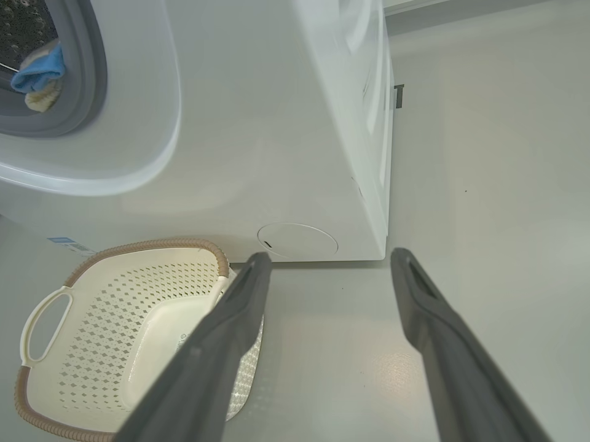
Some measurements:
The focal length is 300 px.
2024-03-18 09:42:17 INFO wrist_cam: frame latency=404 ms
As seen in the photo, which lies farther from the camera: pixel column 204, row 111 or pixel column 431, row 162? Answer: Pixel column 431, row 162.
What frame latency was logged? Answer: 404 ms
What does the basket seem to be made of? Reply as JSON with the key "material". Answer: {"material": "plastic"}
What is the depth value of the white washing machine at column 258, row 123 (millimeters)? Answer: 222 mm.
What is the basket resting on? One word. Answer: Floor
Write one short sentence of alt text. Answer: A gripper points down towards a laundry basket beside a white front-loading machine.
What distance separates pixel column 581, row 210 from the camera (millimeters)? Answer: 322 mm.
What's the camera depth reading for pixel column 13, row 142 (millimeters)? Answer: 335 mm.
